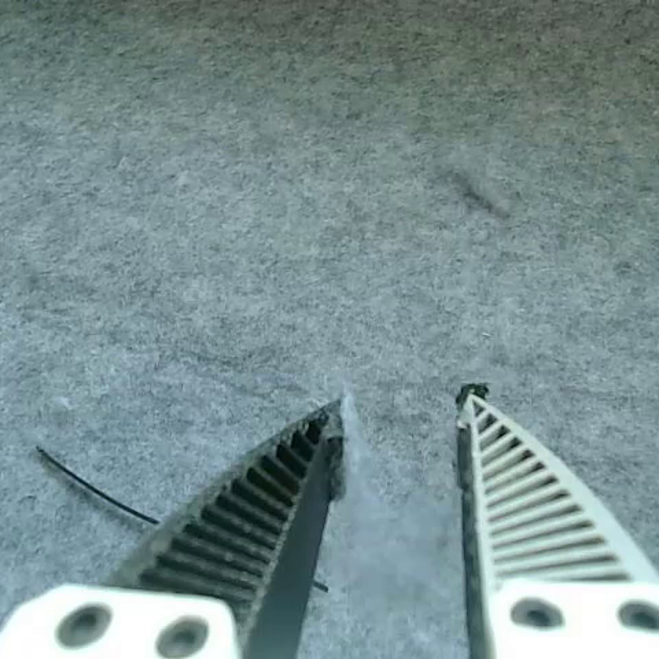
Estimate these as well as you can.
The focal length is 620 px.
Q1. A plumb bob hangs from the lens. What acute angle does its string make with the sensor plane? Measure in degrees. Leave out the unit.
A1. 60

